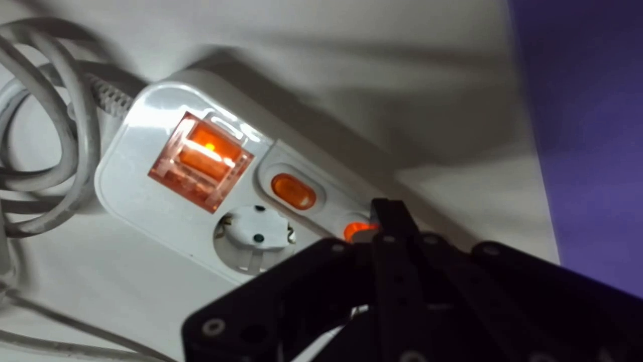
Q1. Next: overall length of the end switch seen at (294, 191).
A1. 0.9 inches

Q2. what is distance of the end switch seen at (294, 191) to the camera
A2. 6.6 inches

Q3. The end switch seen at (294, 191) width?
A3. 0.5 inches

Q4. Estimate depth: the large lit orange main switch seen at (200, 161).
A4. 6.2 inches

